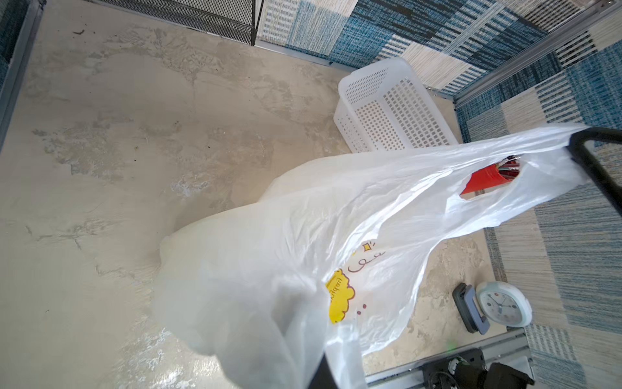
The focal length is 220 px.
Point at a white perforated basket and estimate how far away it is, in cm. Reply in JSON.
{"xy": [387, 115], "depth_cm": 65.1}
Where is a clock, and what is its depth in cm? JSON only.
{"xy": [504, 304], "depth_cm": 57.0}
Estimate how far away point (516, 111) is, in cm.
69.0
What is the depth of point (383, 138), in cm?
62.5
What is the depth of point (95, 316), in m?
0.323
